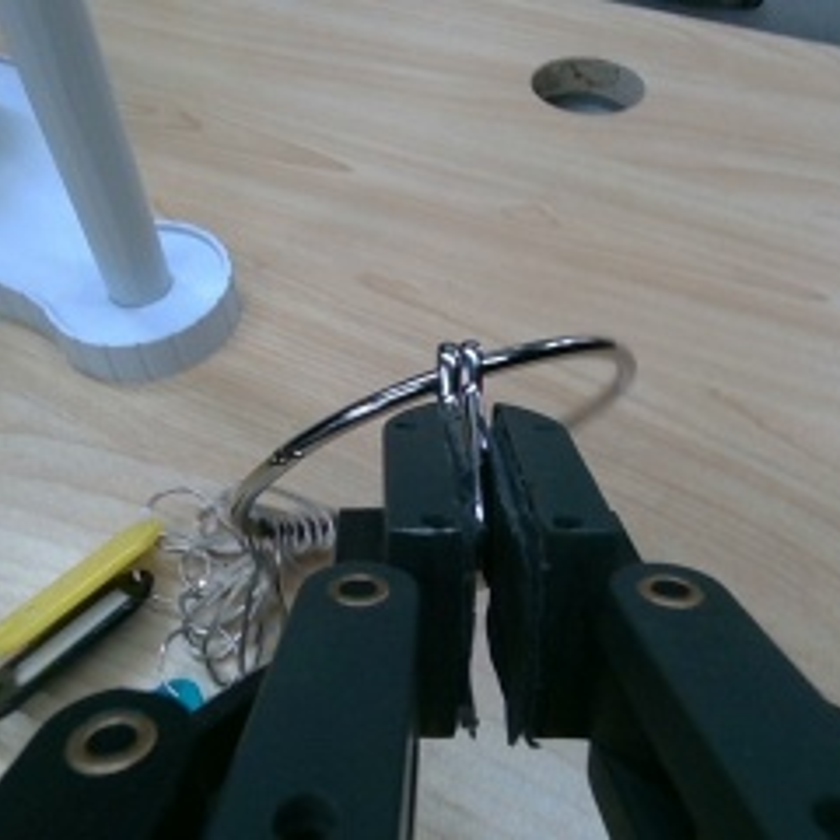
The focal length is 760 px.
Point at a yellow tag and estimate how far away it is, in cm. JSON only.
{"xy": [54, 603], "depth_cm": 18.0}
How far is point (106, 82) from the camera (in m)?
0.18
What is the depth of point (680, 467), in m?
0.21
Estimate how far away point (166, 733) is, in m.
0.06
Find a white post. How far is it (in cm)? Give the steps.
Location: (89, 180)
Edges: (58, 158), (120, 134)
Apparent size = sqrt((120 - 58)^2 + (158 - 134)^2) = 66 px
True size: about 1.7 cm
Depth = focal length * true size / apparent size = 760 * 1.7 / 66 = 19.6 cm
